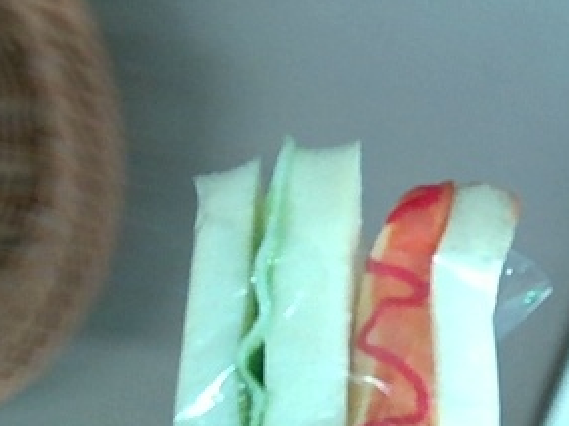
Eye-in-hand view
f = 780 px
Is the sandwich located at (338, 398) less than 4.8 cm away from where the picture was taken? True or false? False
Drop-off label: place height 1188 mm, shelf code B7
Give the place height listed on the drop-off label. 1188 mm
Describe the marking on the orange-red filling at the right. It has a wavy red line running down it.
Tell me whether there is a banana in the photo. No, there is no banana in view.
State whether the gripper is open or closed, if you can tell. The gripper can't be clearly seen, so I can't tell whether it is open or closed.
